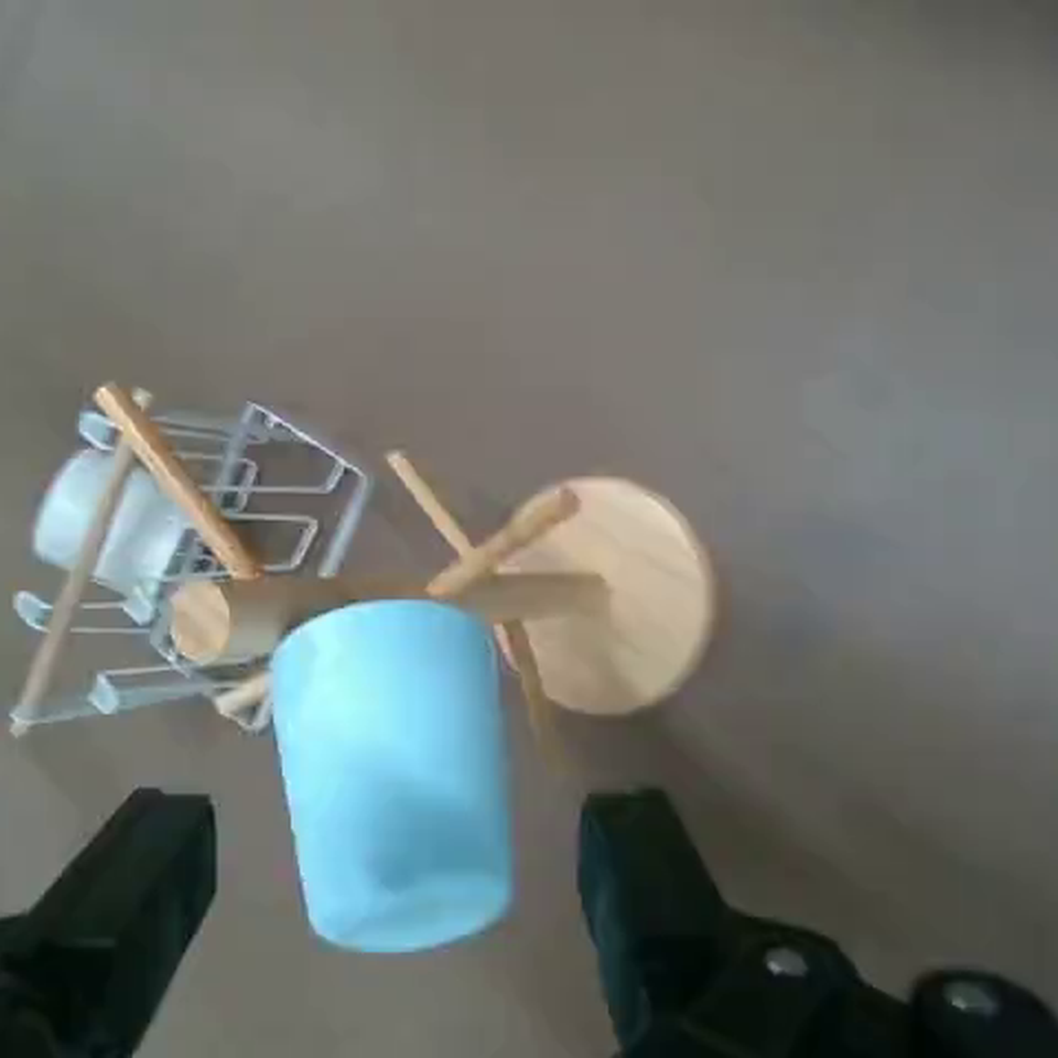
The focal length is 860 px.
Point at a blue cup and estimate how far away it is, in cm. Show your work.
Pixel: (389, 717)
Edge pixels: (375, 601), (414, 947)
Span in the image = √((414 − 375)² + (947 − 601)²) = 348 px
Physical span ≈ 10.2 cm
Distance from the camera = focal length × physical span ÷ span in the image = 860 × 10.2 ÷ 348 = 25.2 cm
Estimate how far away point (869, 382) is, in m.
0.47
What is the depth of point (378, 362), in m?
0.63
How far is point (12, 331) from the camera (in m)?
0.85
